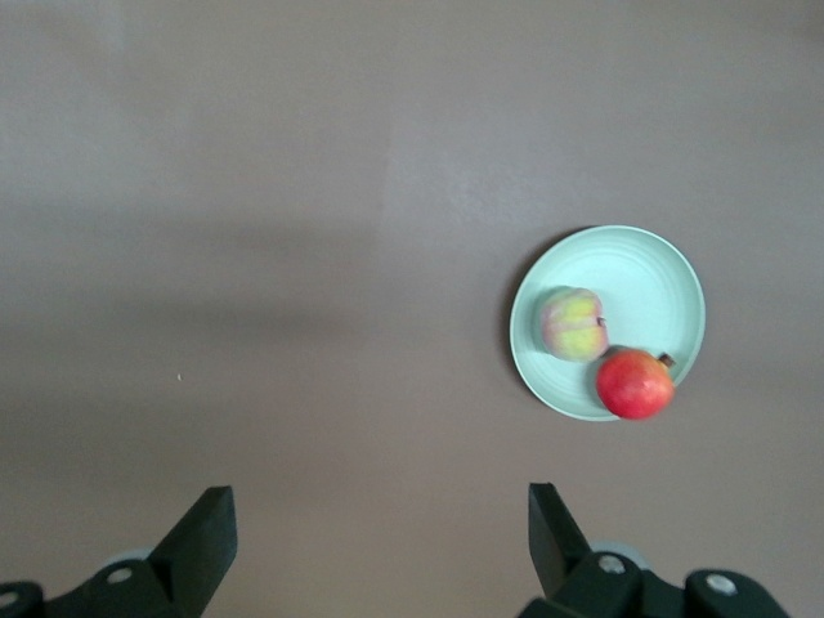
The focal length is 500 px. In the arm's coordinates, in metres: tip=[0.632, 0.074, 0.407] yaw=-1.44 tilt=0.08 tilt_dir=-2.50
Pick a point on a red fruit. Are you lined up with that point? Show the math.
Red fruit: pixel (634, 383)
Going straight down, the gripper lands at: (387, 298)
Error right in the image ≈ 0.263 m
Error up in the image ≈ -0.087 m
Image right, in the arm's axes = (cos(yaw), sin(yaw)) = (cos(-1.44), sin(-1.44)) = (0.130, -0.991)
Image up, in the arm's axes = (-sin(yaw), cos(yaw)) = (0.991, 0.130)
Move = error right * image right + error up * image up = 0.263 * (0.130, -0.991) + (-0.087) * (0.991, 0.130) = (-0.052, -0.272) m
Target = tip + move = (0.632, 0.074) + (-0.052, -0.272) = (0.580, -0.198) m
Distance to move = sqrt((-0.052)^2 + (-0.272)^2) = 0.277 m
Lined up (within 0.02 m)? 0.277 >= 0.02, so no
